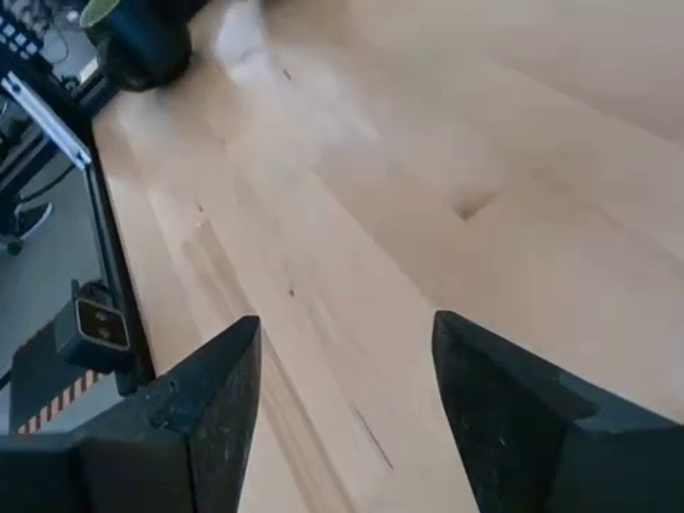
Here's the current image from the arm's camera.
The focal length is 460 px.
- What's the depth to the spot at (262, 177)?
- It's 15.3 inches away.
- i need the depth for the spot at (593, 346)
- Depth: 8.5 inches.
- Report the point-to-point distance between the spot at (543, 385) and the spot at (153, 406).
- About 2.3 inches apart.
